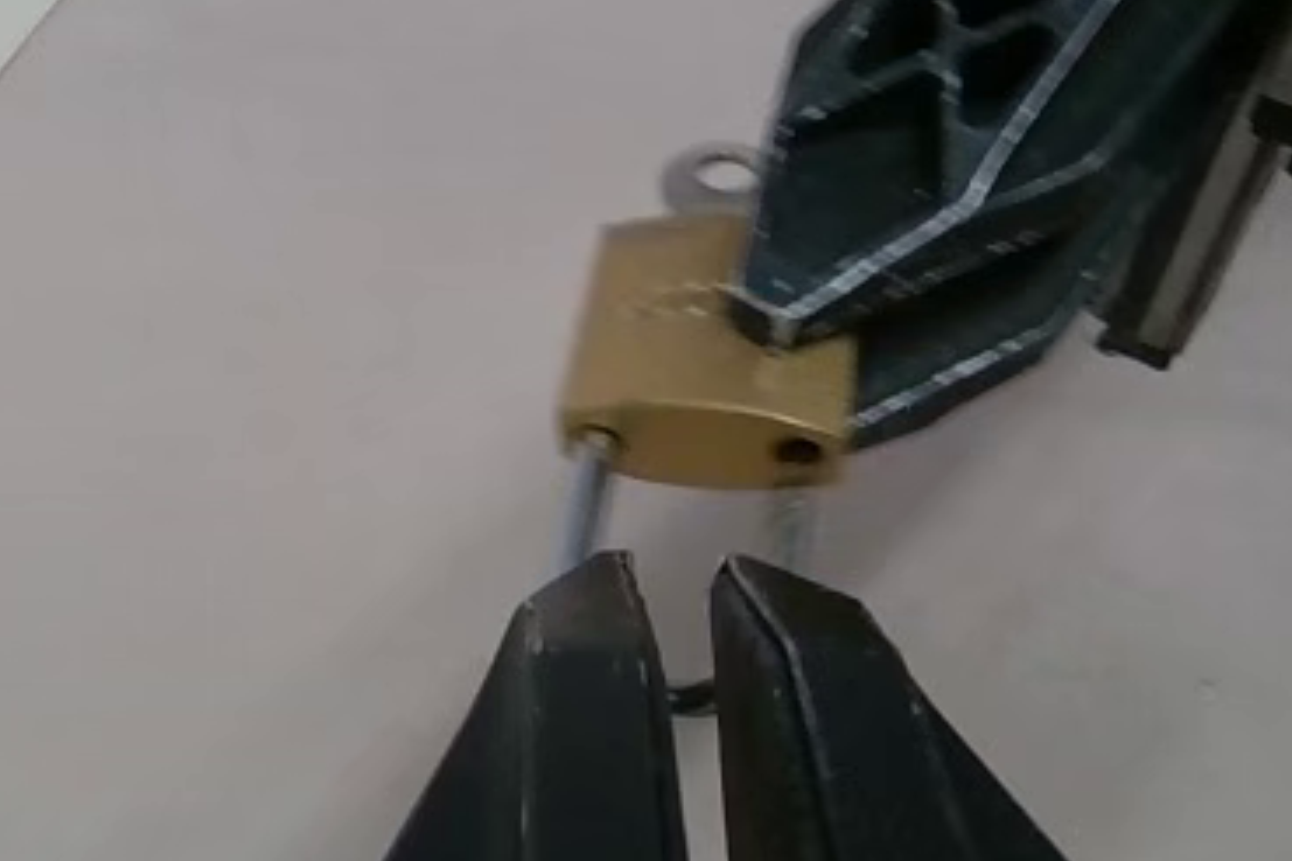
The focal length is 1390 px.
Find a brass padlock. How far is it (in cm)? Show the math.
Location: (684, 404)
Edge pixels: (580, 334), (854, 368)
Size in the image = √((854 − 580)² + (368 − 334)²) = 276 px
Actual size ≈ 2.1 cm
Distance = focal length × actual size ÷ size in the image = 1390 × 2.1 ÷ 276 = 10.6 cm
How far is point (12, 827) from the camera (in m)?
0.193
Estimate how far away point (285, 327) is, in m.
0.266
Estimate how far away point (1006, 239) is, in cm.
10.5
